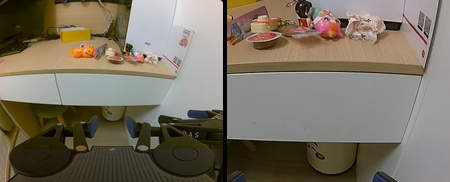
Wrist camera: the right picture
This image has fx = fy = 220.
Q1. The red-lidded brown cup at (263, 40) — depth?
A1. About 34.0 centimeters.

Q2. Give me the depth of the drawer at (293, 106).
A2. About 36.0 centimeters.

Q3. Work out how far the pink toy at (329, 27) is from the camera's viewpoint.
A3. About 37.2 centimeters.

